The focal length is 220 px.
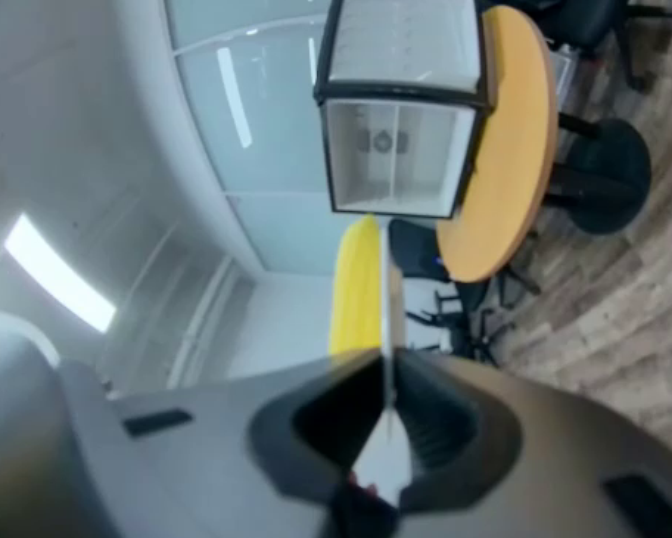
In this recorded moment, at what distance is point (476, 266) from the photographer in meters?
0.535

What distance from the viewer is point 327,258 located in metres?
2.216

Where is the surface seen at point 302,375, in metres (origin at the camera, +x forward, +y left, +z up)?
(0.082, 0.013, -0.039)

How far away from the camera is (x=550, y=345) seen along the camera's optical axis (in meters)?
0.854

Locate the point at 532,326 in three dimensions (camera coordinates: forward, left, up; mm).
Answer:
(1027, -1181, -401)

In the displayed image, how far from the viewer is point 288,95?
1045mm

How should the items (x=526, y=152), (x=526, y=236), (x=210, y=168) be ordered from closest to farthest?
(x=526, y=152), (x=526, y=236), (x=210, y=168)

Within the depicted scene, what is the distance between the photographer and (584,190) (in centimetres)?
38.6

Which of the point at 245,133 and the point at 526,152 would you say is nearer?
the point at 526,152

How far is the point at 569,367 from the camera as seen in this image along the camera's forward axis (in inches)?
27.18

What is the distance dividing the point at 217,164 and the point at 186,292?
1815 millimetres

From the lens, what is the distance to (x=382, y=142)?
0.722 metres

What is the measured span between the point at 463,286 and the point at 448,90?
1280 mm

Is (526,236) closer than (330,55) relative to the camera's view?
No

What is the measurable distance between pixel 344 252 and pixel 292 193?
63.35 inches

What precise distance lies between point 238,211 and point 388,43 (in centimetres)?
183.5

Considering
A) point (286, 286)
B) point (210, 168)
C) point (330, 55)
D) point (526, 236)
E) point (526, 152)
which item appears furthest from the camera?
point (286, 286)

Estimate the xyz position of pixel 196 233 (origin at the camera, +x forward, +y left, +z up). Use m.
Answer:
(2.347, 1.551, 0.351)

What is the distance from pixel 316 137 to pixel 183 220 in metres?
1.818

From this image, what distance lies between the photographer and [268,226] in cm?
200.3

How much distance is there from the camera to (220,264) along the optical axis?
2.515 metres

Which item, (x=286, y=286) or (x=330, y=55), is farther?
(x=286, y=286)

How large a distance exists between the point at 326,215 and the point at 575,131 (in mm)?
1668
